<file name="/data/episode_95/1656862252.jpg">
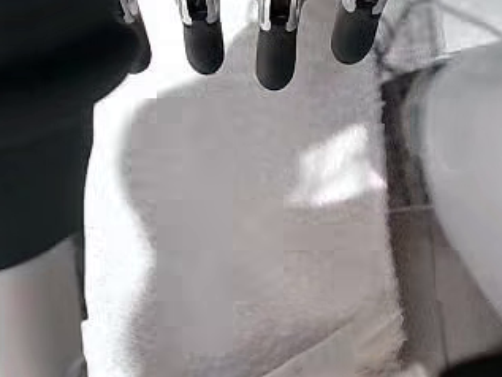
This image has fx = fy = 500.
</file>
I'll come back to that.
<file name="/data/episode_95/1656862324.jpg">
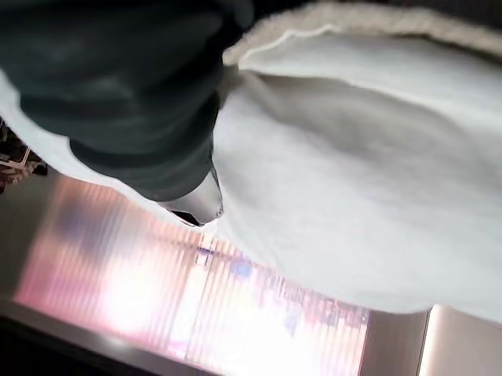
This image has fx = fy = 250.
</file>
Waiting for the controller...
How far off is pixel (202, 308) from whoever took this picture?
160.5cm
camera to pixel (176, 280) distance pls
162.2cm
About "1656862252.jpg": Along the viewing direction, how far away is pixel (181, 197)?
34.1cm
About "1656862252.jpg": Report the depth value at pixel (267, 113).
35.6cm
